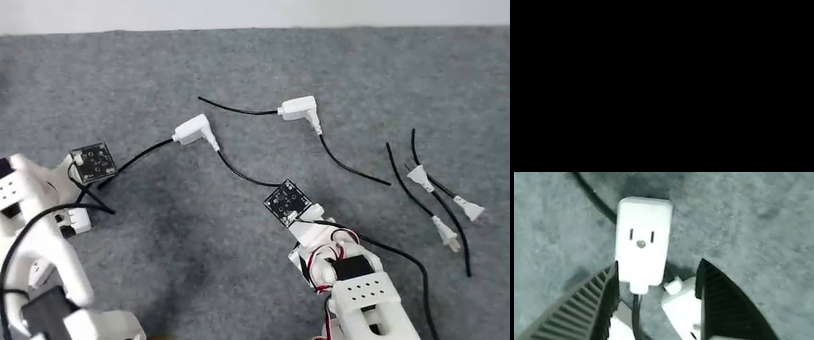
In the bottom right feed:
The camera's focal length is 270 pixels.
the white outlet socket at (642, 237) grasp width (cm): 3.2
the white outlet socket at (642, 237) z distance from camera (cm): 16.1
